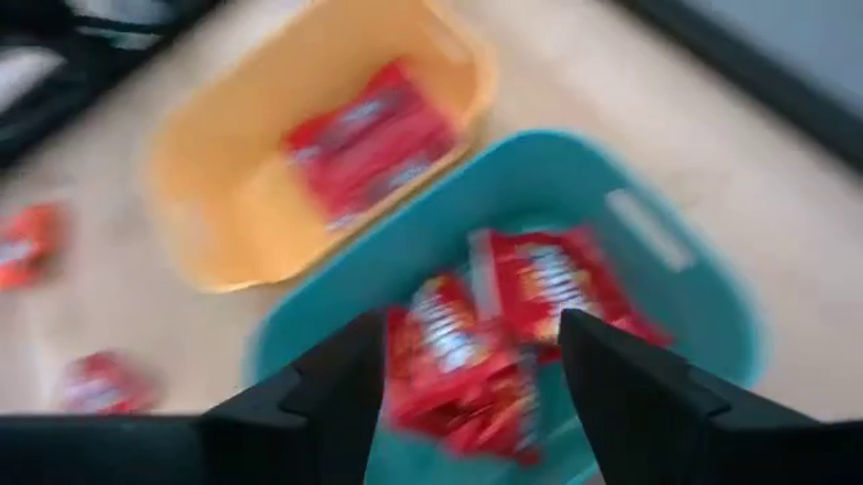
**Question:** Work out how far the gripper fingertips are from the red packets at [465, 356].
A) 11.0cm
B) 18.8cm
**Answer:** A

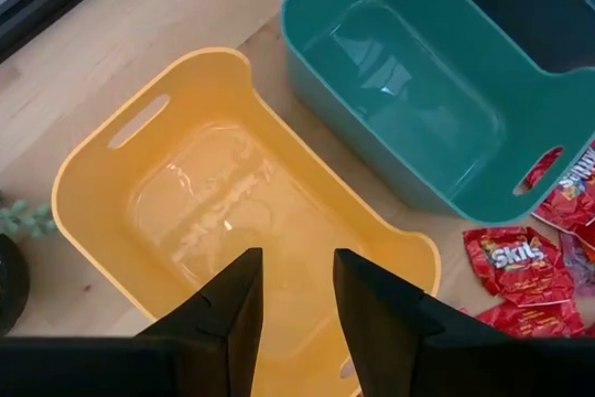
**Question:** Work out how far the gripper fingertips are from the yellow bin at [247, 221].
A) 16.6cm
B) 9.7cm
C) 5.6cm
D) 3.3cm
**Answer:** A

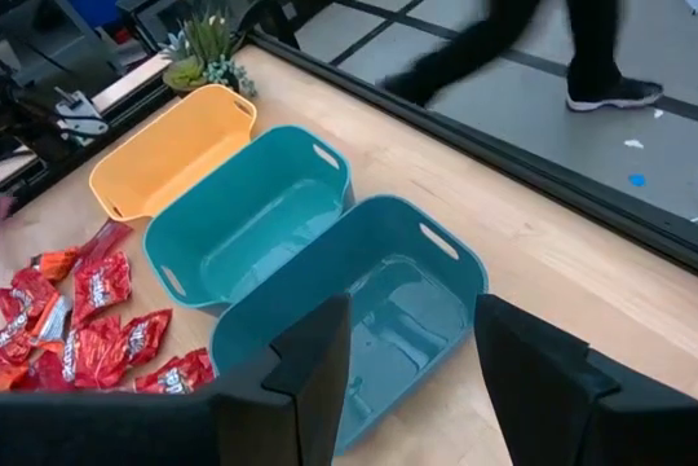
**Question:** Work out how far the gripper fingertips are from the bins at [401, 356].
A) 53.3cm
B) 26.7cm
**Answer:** B

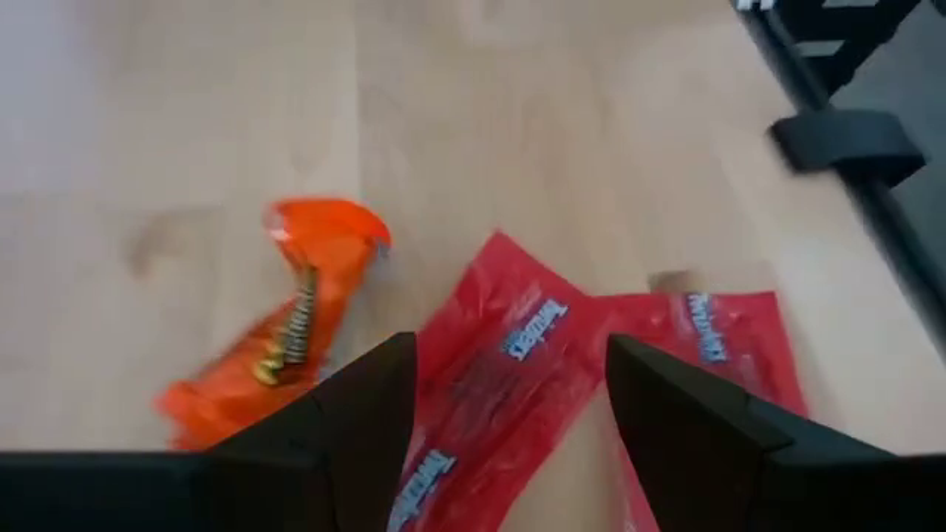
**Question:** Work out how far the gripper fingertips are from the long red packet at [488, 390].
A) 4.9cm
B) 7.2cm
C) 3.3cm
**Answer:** C

